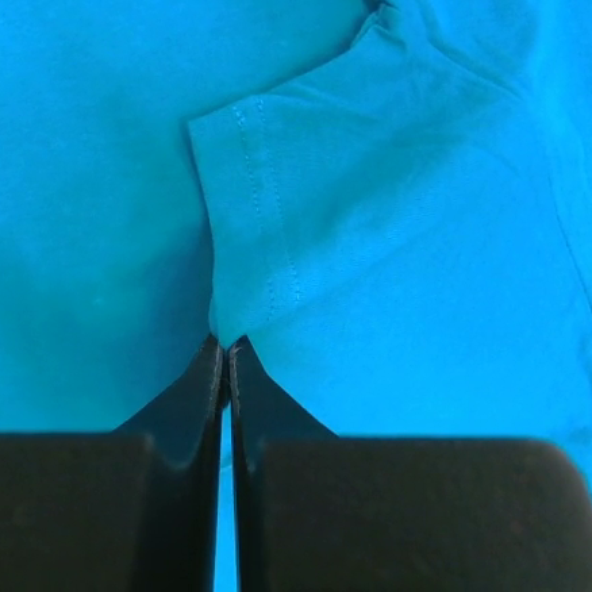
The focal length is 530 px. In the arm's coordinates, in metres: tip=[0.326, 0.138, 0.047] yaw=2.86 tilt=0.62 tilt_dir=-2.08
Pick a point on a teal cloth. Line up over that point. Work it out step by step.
Teal cloth: pixel (85, 158)
Spot straight below the gripper: (219, 324)
Offset right in the picture ≈ -0.038 m
Offset up in the picture ≈ 0.049 m
Picture right, in the arm's axes = (cos(yaw), sin(yaw)) = (cos(2.86), sin(2.86)) = (-0.961, 0.278)
Picture up, in the arm's axes = (-sin(yaw), cos(yaw)) = (-0.278, -0.961)
Move = offset right × picture right + offset up × picture up = -0.038 × (-0.961, 0.278) + 0.049 × (-0.278, -0.961) = (0.023, -0.058) m
Target = tip + move = (0.326, 0.138) + (0.023, -0.058) = (0.349, 0.080) m
Length of the move = √(0.023² + (-0.058)²) = 0.062 m
Lined up before moving (within 0.02 m)? 0.062 ≥ 0.02, so no
